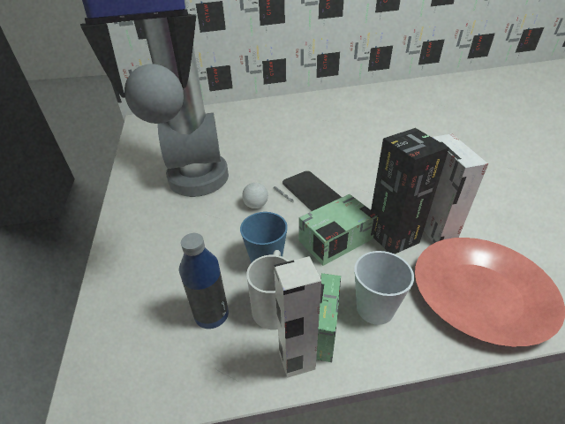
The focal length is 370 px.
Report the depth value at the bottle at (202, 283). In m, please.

approx. 0.497m

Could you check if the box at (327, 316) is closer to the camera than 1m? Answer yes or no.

yes

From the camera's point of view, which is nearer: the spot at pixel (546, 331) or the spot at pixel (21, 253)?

the spot at pixel (546, 331)

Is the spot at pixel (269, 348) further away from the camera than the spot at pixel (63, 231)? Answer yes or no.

no

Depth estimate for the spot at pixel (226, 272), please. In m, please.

approx. 0.655m

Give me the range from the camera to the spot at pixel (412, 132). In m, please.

approx. 0.598m

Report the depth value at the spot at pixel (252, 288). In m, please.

approx. 0.519m

